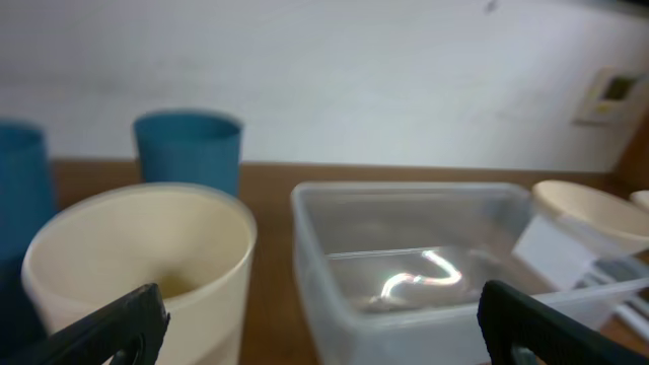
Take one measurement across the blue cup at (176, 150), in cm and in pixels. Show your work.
Physical size ~ 7.7 cm
Opposite edges: (138, 148), (240, 155)
Size in the image = sqrt((240 - 138)**2 + (155 - 148)**2) = 102 px
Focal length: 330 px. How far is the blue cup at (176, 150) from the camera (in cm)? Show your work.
Distance = focal length * physical size / size in the image = 330 * 7.7 / 102 = 24.9 cm
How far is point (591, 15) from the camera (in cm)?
66.5
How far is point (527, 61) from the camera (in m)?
0.68
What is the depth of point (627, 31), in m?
0.71
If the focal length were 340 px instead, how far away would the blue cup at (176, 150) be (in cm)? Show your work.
Distance = focal length * physical size / size in the image = 340 * 7.7 / 102 = 25.7 cm
